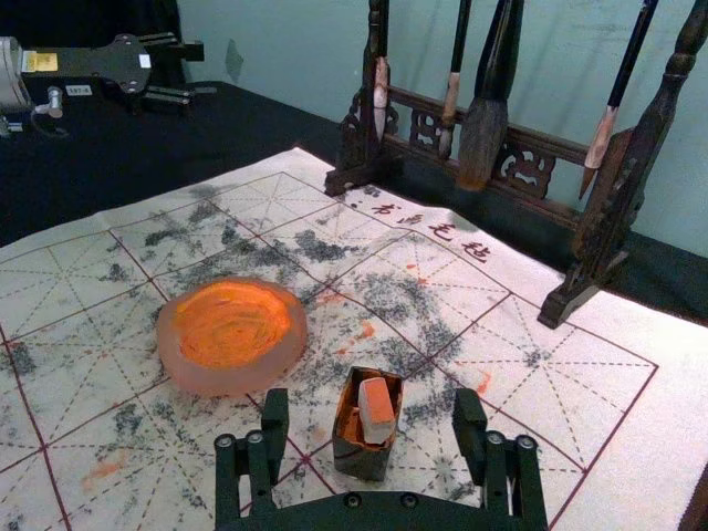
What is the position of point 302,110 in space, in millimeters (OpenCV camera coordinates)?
(-77, -248, 692)

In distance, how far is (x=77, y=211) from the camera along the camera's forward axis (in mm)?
426

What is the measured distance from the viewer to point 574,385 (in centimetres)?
25.6

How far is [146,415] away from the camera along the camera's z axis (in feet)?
0.796

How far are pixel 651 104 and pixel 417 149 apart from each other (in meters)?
0.193

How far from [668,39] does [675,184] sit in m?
0.112

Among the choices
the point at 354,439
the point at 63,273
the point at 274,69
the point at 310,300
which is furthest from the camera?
the point at 274,69

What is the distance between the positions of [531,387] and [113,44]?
430 mm

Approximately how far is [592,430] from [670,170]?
25.0 cm

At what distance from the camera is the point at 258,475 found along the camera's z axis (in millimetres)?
126

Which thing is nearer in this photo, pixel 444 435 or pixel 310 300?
pixel 444 435

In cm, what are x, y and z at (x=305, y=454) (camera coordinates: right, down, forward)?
(-2.3, 9.7, 22.4)

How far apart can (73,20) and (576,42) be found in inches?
34.05

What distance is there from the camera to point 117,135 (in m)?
0.595

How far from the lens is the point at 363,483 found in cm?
21.2

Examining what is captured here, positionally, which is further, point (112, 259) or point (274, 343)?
point (112, 259)

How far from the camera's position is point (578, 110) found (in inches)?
15.56

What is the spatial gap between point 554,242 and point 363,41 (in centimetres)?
36.0

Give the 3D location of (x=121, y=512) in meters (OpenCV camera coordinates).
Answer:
(-0.107, 0.115, 0.200)

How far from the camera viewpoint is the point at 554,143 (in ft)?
0.969

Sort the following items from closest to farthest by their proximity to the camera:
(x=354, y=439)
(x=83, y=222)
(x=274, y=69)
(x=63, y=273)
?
(x=354, y=439) < (x=63, y=273) < (x=83, y=222) < (x=274, y=69)

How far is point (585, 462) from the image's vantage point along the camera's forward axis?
0.218 metres

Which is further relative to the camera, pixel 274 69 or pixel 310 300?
pixel 274 69
